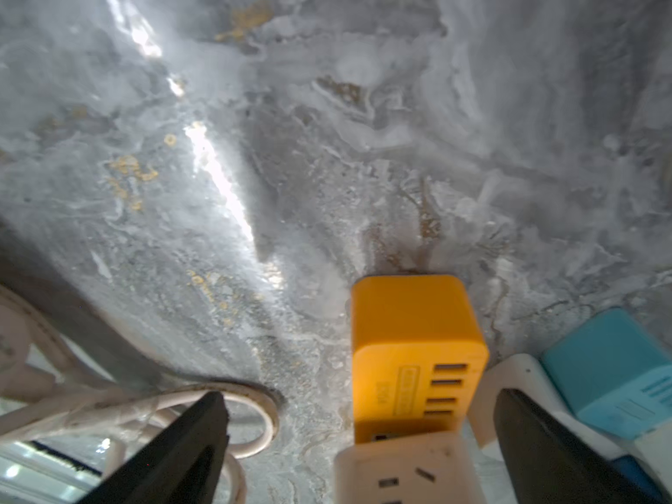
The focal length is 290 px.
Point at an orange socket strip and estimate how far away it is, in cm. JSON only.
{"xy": [421, 352], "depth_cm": 9.8}
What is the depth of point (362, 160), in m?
0.095
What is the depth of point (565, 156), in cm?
10.1
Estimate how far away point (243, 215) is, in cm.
10.1
